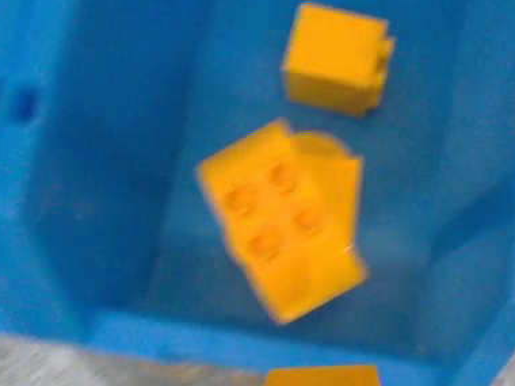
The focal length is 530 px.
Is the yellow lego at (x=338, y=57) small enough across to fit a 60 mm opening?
Yes
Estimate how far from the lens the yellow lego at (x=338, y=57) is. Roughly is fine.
Approximately 226 mm
